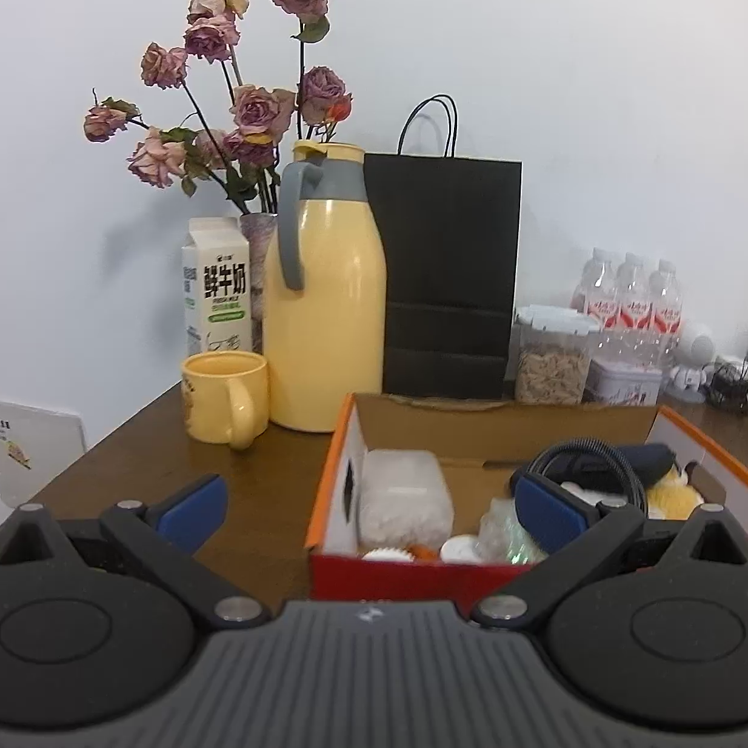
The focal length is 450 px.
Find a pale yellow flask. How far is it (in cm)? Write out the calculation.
Pixel: (326, 259)
Opposite edges: (319, 431), (330, 143)
Size in the image = √((330 - 319)² + (431 - 143)²) = 288 px
Physical size ≈ 31.0 cm
Distance = focal length · physical size / size in the image = 450 · 31.0 / 288 = 48.4 cm
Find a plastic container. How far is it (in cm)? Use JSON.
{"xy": [558, 339], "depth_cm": 56.5}
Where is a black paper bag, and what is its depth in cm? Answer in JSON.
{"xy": [447, 216], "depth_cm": 56.4}
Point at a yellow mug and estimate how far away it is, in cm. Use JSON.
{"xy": [225, 385], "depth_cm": 42.9}
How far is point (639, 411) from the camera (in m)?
0.410
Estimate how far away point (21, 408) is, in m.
0.836
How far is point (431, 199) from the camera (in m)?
0.563
